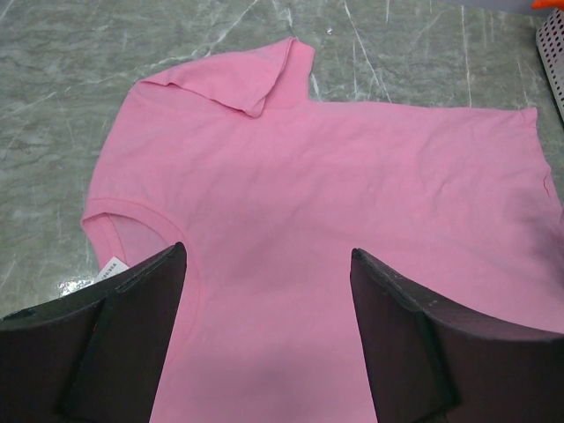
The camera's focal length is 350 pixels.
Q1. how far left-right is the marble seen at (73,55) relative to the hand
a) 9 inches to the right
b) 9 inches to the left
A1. b

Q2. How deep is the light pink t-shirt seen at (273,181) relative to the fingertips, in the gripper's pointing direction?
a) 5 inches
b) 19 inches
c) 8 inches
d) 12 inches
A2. c

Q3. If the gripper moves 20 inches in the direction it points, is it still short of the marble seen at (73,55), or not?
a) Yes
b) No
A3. b

